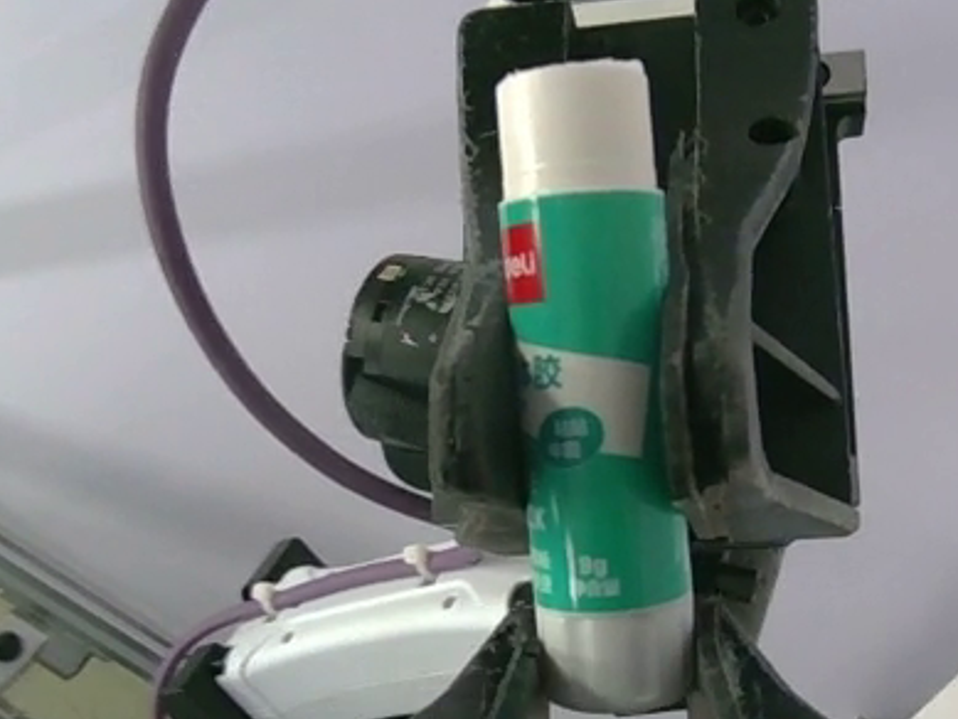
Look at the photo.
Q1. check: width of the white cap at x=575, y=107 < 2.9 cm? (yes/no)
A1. Yes.

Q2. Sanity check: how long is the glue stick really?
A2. About 7.5 cm.

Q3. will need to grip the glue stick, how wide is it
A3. About 1.5 cm.

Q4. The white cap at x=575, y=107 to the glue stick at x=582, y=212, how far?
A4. About 1.2 cm.

